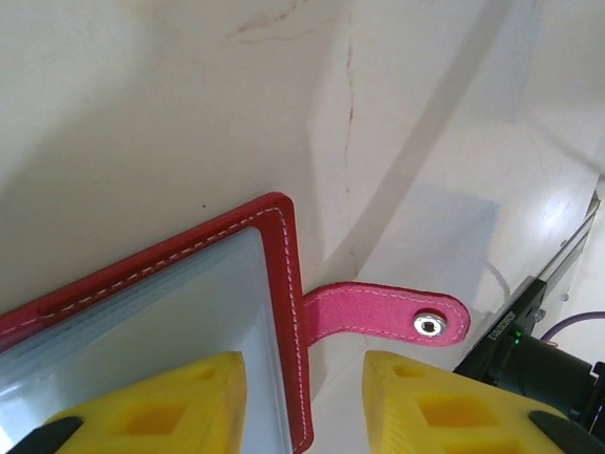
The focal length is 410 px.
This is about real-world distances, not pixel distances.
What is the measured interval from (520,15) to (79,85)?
0.180 metres

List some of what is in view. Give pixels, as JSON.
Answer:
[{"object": "clear sleeves", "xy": [150, 334]}]

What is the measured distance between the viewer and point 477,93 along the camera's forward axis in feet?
0.550

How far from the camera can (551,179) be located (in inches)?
12.01

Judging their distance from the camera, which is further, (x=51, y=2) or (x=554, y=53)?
(x=554, y=53)

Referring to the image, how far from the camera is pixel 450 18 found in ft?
0.441

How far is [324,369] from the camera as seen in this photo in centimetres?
15.4

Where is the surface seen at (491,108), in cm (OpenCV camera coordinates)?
(8.4, -5.3, 18.3)

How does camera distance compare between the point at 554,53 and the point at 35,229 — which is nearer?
the point at 35,229

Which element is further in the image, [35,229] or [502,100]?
[502,100]

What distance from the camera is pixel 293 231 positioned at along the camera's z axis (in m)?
0.105

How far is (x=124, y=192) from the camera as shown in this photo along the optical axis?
76 mm

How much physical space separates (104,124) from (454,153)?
142 millimetres

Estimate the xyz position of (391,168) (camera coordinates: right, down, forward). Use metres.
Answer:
(0.030, -0.020, 0.140)

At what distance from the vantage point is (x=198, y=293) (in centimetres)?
8.5

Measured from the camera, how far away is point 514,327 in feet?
1.122

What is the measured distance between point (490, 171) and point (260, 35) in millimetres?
161

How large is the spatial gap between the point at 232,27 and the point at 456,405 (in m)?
0.081
